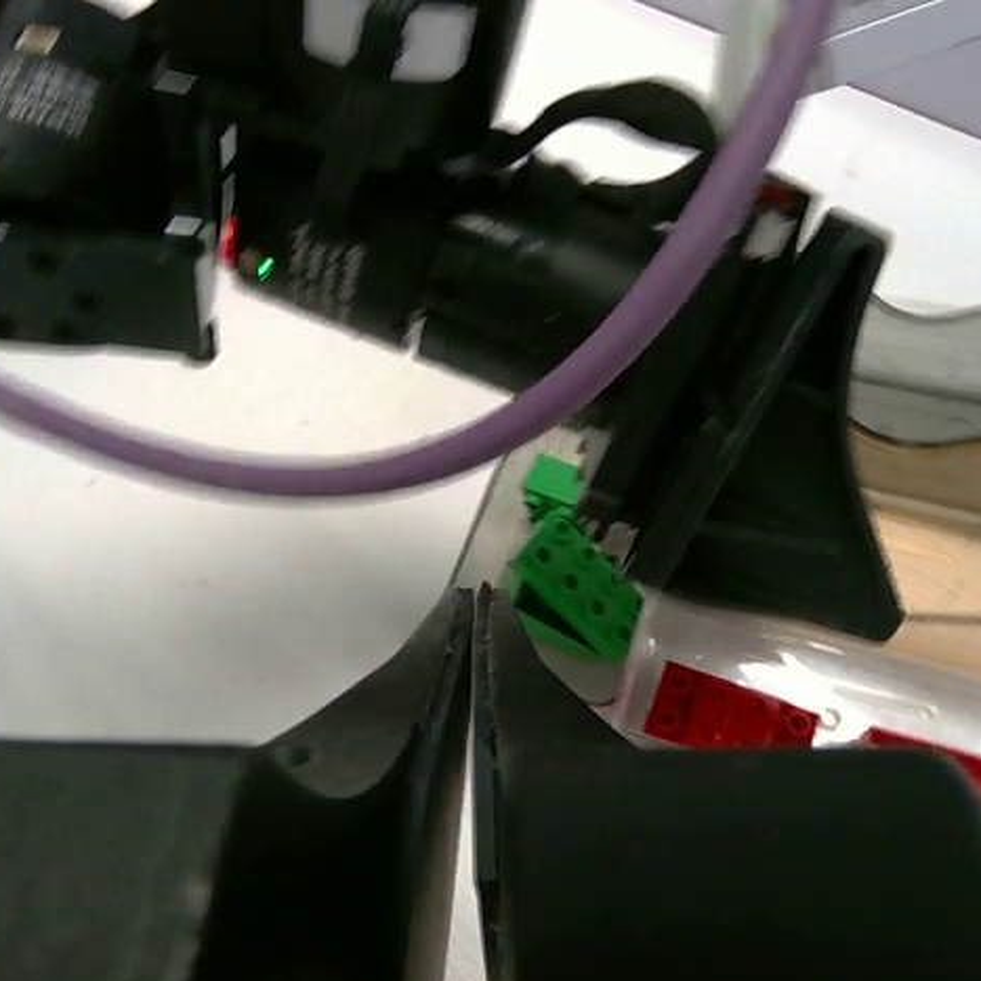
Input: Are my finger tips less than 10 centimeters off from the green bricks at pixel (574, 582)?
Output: No
